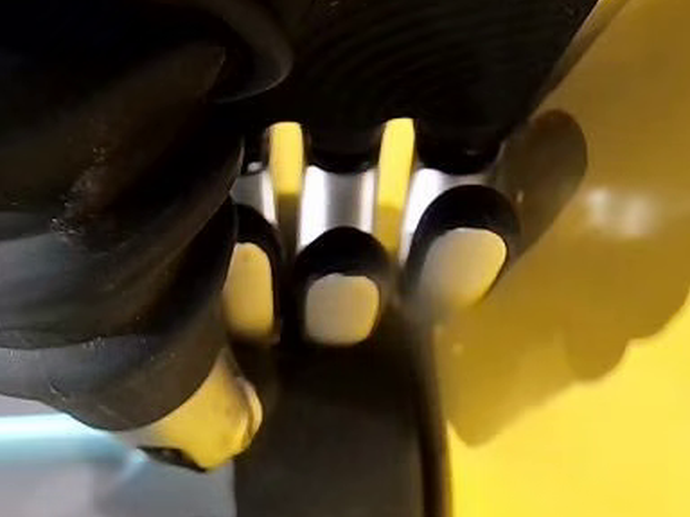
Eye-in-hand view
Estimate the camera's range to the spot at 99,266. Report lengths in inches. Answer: That's 2.3 in.
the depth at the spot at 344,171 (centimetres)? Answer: The spot at 344,171 sits about 11.7 cm away.
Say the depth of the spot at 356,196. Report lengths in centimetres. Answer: It's 12.0 cm away.
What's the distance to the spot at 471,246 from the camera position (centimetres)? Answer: 11.8 cm, roughly.
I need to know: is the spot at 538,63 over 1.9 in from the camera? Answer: Yep
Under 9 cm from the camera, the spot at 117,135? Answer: Yep
